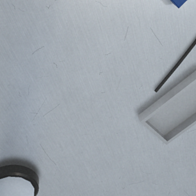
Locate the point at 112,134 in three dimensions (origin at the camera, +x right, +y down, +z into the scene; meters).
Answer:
(0.024, 0.064, 0.494)

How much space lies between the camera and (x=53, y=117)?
45.7cm

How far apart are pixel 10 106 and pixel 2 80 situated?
0.045 m

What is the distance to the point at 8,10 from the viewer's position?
357mm

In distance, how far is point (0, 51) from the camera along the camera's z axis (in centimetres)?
38.6

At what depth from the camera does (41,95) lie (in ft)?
1.417

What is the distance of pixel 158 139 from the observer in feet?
1.691

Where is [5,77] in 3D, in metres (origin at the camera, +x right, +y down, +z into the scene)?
(-0.130, -0.029, 0.408)

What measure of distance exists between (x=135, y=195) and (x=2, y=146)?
0.293 meters

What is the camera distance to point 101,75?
0.426 metres

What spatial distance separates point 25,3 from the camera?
0.356m

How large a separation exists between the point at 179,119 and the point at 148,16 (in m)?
0.196

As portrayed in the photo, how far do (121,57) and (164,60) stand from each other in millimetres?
68

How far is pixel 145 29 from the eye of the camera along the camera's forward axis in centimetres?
39.4

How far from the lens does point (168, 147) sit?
1.741 ft

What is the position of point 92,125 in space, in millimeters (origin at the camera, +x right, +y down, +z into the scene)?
(-9, 45, 476)
